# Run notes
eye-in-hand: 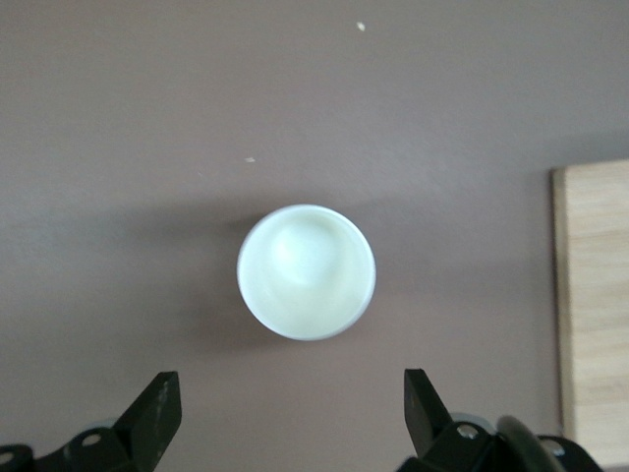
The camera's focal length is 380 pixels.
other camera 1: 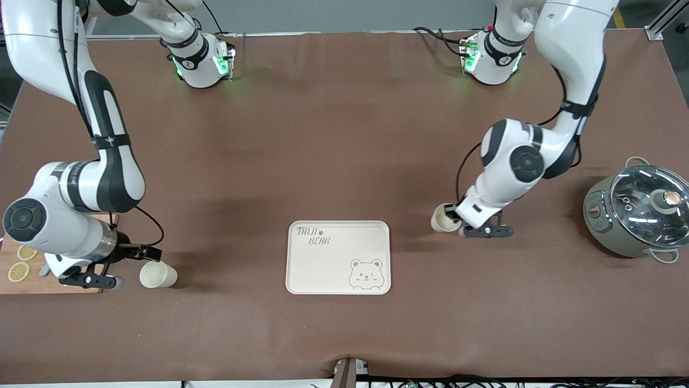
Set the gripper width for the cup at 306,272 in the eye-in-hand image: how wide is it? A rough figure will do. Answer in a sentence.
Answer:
Edge to edge, the cup at 306,272 in the eye-in-hand image spans 74 mm.
